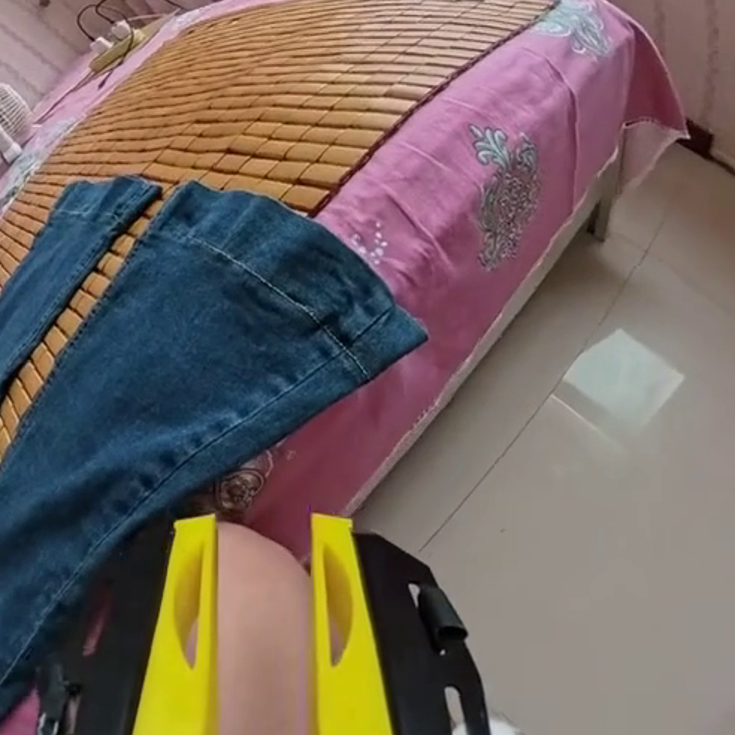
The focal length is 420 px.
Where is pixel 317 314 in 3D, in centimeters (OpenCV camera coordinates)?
(-3.5, -3.9, 31.1)

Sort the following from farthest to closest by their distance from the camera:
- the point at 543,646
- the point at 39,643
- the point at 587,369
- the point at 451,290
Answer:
1. the point at 587,369
2. the point at 543,646
3. the point at 451,290
4. the point at 39,643

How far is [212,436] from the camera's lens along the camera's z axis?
0.27m

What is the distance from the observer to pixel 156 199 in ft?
1.48

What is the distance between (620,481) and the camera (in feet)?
2.31

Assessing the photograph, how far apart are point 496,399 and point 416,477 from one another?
22.5 centimetres

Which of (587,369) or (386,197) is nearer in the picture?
(386,197)

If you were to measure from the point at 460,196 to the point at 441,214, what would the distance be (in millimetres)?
29

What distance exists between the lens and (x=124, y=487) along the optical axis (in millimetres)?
257

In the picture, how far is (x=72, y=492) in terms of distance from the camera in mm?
264

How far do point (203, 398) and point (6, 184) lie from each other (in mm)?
1242

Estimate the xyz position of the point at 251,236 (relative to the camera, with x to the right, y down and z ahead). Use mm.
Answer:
(-88, -111, 338)

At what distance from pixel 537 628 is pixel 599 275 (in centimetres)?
75.6

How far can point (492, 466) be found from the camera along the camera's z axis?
77.4 centimetres

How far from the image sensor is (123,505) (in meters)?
0.25

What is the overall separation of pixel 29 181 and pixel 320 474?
1.05 metres

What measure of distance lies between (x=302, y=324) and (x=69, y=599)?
0.914 feet

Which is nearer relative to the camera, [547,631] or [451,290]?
[451,290]

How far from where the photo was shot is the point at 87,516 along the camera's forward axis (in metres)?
0.25

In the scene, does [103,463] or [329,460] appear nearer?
[103,463]

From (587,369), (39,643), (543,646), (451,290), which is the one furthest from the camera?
(587,369)

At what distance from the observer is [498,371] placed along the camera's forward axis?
86.8 cm

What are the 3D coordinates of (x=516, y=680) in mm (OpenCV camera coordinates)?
(291, 497, 568)
